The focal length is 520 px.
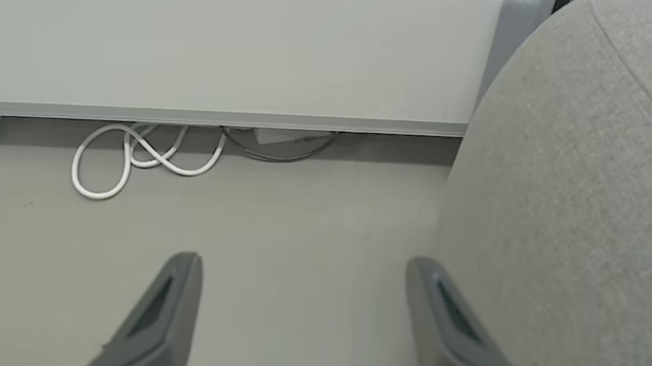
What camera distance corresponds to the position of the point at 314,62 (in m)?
0.617

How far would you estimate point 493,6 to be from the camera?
572 mm

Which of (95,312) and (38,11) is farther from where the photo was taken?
(38,11)

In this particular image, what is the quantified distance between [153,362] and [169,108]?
61.8 centimetres

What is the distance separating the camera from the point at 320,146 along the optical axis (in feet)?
2.399

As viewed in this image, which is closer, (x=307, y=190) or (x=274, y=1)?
(x=274, y=1)

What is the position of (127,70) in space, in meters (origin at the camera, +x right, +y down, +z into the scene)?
(-0.239, -0.134, 0.628)

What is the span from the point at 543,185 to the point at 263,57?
1.456 ft

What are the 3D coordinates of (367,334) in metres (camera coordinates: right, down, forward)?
(0.041, 0.152, 0.504)

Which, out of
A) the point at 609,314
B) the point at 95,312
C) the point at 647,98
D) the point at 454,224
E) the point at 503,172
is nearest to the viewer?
the point at 609,314

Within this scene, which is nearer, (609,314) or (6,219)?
(609,314)

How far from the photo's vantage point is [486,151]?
1.004ft

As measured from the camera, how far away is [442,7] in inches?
22.60

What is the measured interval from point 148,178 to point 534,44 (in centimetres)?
51.0

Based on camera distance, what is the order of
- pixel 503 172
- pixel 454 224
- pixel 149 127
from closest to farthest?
pixel 503 172
pixel 454 224
pixel 149 127

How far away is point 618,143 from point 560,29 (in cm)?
11.8

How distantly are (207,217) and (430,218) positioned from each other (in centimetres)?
27.5

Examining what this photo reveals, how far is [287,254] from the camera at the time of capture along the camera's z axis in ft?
1.914

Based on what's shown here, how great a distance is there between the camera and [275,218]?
628 millimetres

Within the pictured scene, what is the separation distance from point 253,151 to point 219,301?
25.3 cm

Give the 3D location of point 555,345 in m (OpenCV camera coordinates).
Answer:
(0.082, 0.058, 0.182)

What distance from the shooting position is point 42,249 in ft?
1.870

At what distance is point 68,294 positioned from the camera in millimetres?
522
